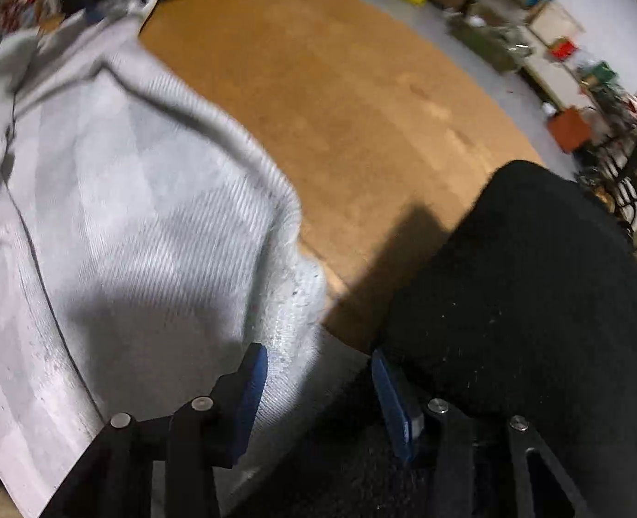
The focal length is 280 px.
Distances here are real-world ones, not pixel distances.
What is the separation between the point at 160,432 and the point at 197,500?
0.03 m

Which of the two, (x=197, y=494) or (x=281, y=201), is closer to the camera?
(x=197, y=494)

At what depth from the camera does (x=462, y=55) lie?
1187 millimetres

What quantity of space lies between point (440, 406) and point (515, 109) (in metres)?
1.76

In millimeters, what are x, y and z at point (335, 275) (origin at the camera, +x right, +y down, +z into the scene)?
(11, 11, 186)

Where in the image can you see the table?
[360,115]

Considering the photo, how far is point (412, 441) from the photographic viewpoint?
6.1 centimetres

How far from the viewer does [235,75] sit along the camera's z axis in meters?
0.22

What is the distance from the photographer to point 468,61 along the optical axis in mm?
1177

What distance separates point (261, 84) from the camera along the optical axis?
0.730 ft

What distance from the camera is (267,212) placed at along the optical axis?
0.17 metres

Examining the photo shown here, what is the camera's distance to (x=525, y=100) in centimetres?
122.6

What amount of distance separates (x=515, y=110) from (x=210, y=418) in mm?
1782

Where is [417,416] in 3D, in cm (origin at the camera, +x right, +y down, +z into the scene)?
(2.8, 4.4, 6.6)

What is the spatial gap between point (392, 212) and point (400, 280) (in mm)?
54

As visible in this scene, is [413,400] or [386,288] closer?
[413,400]

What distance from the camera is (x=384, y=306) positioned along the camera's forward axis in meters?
0.18

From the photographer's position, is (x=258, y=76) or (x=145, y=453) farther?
(x=258, y=76)
